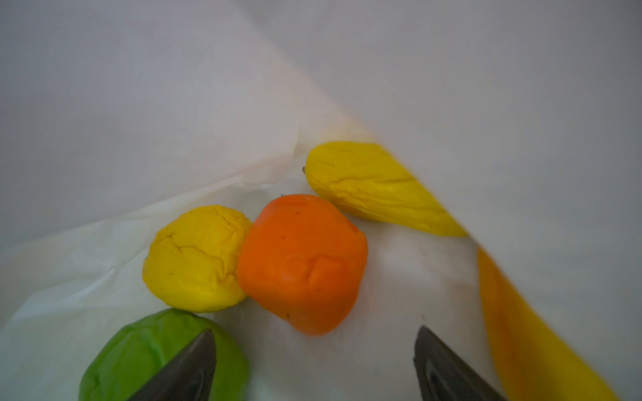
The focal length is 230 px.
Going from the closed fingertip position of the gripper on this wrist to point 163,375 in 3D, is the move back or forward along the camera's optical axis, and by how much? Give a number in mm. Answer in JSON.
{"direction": "back", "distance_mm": 27}

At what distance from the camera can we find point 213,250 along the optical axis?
0.14 m

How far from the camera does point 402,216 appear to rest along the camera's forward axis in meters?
0.15

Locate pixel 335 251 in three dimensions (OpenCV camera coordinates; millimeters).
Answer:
(10, 19, 113)

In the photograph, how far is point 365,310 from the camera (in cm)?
14.7

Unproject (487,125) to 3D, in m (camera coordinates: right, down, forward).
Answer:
(0.147, -0.069, 0.190)

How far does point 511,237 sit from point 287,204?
0.467ft

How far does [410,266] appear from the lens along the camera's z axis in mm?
153

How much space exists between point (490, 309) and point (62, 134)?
519 millimetres

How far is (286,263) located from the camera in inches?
4.37

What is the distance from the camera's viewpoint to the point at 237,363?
135 millimetres

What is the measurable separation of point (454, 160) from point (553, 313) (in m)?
0.11

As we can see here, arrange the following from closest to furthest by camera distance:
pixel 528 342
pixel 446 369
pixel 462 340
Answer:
pixel 446 369 < pixel 528 342 < pixel 462 340

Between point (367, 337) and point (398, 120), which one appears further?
point (398, 120)

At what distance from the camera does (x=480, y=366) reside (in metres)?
0.12

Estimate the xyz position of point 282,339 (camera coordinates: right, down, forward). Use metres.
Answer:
(-0.022, 0.081, 0.153)

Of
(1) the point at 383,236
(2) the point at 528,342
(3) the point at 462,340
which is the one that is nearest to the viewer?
(2) the point at 528,342

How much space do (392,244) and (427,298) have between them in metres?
0.04

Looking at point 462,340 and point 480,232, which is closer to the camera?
point 462,340

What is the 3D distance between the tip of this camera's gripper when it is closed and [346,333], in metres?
0.06

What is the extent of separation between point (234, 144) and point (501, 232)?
28.0 cm

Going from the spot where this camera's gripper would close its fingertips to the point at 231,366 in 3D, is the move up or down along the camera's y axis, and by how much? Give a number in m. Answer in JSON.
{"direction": "down", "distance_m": 0.033}

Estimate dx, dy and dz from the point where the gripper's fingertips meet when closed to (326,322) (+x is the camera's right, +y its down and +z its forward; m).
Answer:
(0.007, 0.002, 0.021)

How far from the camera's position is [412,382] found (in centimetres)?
12.2

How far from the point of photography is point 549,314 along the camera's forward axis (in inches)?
4.69

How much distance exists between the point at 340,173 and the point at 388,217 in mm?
46
